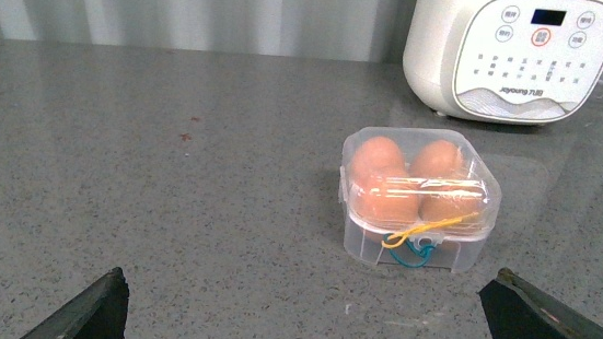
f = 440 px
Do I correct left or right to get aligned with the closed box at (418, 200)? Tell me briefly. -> Right, no doubt.
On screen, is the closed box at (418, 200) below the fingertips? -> No.
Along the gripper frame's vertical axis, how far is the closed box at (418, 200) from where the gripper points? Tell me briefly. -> You'd move 7.8 cm down.
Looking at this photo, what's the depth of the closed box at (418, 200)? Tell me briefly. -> Looks like 28.5 cm.
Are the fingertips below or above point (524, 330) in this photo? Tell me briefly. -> The fingertips appear above point (524, 330) in the photo.
